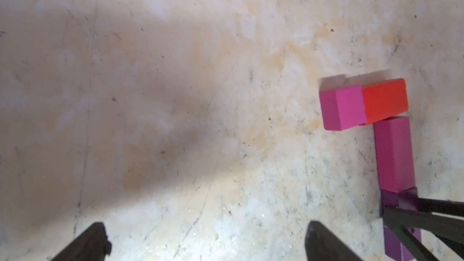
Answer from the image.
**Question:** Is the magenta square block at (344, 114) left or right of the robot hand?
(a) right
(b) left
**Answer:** (a) right

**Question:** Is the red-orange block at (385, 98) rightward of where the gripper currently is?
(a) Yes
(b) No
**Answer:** (a) Yes

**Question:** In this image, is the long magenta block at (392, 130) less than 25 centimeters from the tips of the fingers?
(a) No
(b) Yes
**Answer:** (b) Yes

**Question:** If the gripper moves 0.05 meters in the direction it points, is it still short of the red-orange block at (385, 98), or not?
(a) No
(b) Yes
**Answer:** (b) Yes

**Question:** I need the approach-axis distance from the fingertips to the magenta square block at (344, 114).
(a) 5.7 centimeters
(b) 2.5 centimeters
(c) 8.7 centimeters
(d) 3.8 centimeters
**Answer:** (c) 8.7 centimeters

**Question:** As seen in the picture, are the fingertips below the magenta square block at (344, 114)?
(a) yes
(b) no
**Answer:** (a) yes

